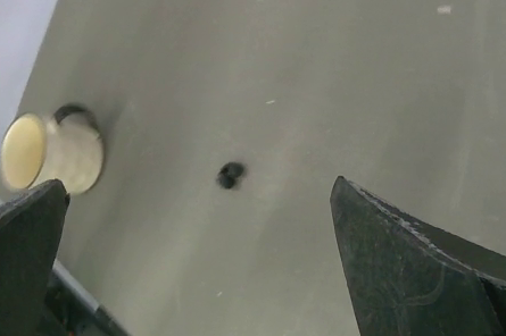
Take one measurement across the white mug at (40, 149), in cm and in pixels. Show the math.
Real size ≈ 11.5 cm
Edge pixels: (1, 149), (102, 149)
Size in pixels = 102 - 1 = 101 px
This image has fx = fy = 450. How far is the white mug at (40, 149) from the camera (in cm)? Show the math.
Depth = focal length · real size / size in pixels = 450 · 11.5 / 101 = 51.2 cm
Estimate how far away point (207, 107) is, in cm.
46.1
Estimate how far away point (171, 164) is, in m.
0.477
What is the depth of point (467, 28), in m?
0.329
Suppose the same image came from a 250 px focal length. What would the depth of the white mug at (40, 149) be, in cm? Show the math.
Depth = focal length · real size / size in pixels = 250 · 11.5 / 101 = 28.5 cm
